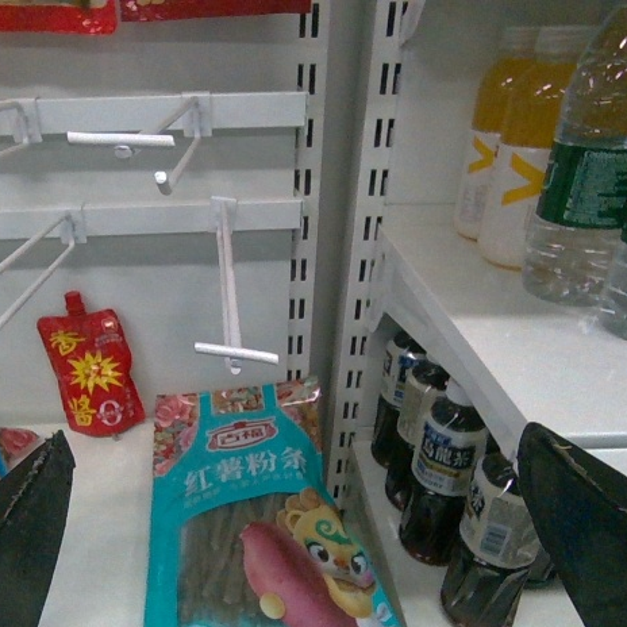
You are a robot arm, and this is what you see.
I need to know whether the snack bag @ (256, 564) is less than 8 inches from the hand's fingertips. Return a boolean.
false
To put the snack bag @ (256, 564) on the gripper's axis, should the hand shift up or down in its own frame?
down
